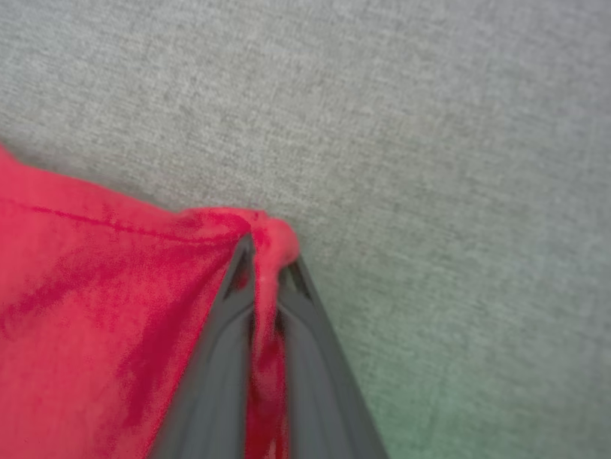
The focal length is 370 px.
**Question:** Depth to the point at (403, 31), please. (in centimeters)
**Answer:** I'd say 10.9 cm.

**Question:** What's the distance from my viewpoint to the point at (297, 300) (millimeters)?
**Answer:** Its depth is about 76 mm.

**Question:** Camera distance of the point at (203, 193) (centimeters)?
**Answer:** It's 9.7 cm away.

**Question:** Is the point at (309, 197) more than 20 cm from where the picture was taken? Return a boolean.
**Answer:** false

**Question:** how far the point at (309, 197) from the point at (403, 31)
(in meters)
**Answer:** Approximately 0.057 m.

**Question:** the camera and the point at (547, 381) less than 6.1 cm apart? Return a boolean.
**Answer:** false

